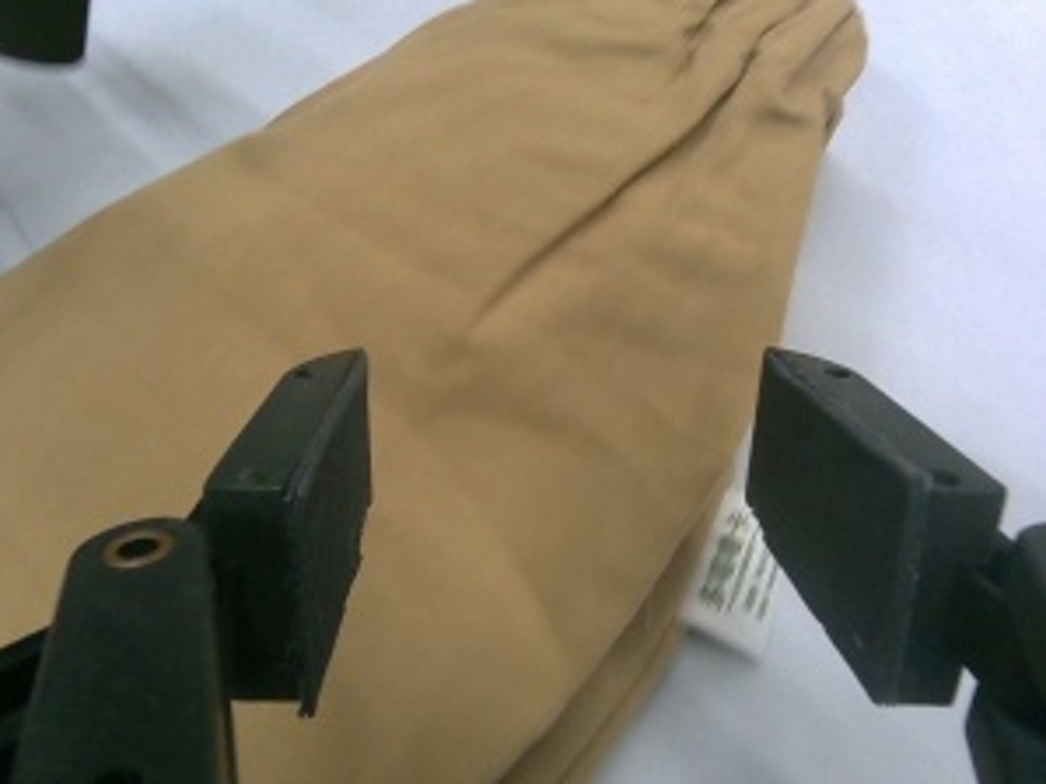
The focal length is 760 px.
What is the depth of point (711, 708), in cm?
13.1
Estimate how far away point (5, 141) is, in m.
0.246
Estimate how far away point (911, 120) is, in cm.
19.1
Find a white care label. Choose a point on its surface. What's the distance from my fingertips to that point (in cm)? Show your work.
Where the fingertips would meet: pixel (552, 407), depth ~ 11.2 cm
White care label: pixel (725, 603), depth ~ 13.9 cm
Ahead = object depth - fingertip depth = 13.9 - 11.2 = 2.7 cm
Right of the fingertips ~ 3.4 cm
Down from the fingertips ~ 3.8 cm
Straight-line distance = sqrt(ahead**2 + right**2 + down**2) = sqrt(2.7**2 + 3.4**2 + 3.8**2) = 5.8 cm
